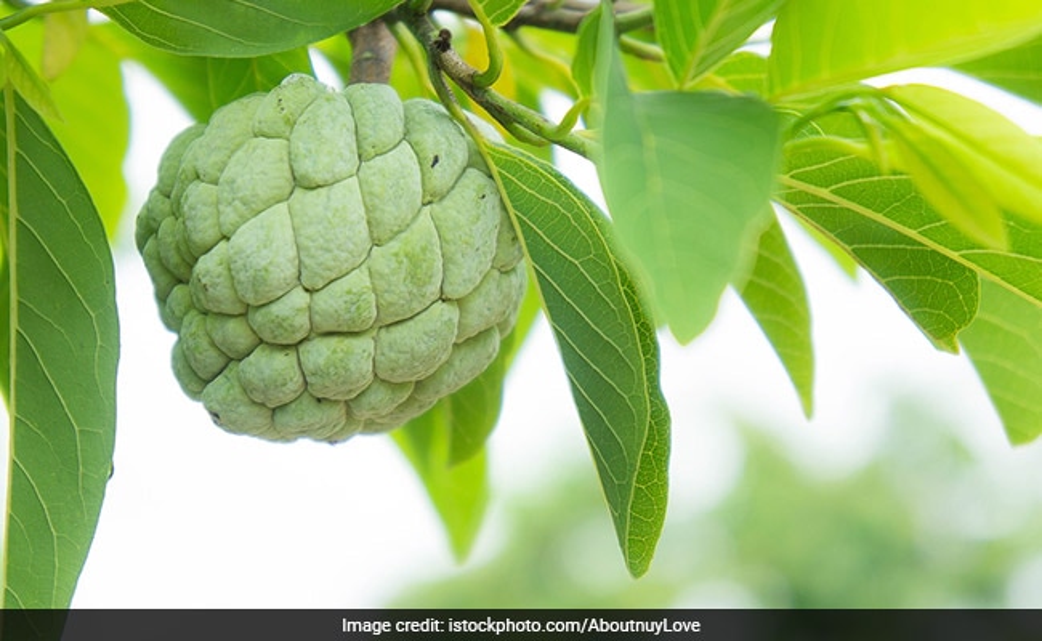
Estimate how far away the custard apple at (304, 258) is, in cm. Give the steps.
Opposite edges: (140, 256), (522, 256)
Physical size: about 7.1 cm
Apparent size = 522 - 140 = 382 px
Focal length: about 3230 px
Depth = focal length * physical size / apparent size = 3230 * 7.1 / 382 = 60.0 cm
